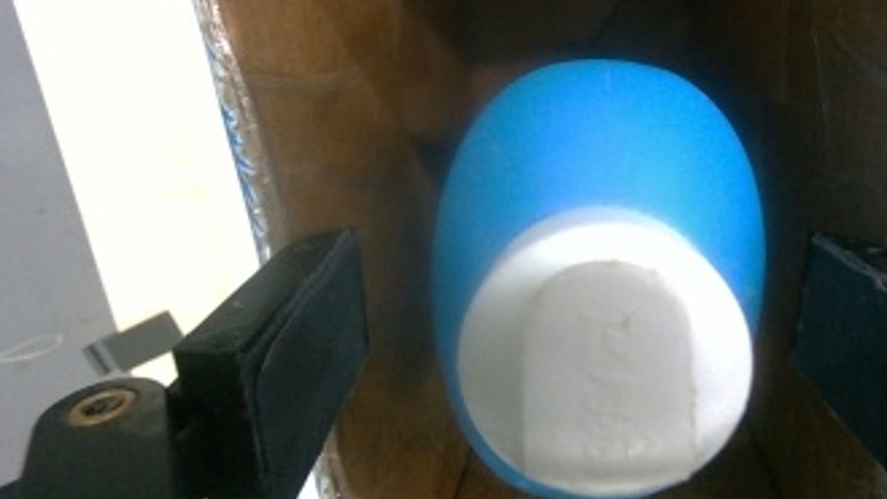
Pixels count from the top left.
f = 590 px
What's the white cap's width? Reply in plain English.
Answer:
Around 3.0 cm, I'd say.
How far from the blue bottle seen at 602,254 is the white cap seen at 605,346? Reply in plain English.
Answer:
0.9 cm or so.
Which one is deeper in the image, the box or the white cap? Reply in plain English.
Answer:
It's the box.
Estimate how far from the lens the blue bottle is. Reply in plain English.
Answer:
I'd say 5.6 cm.
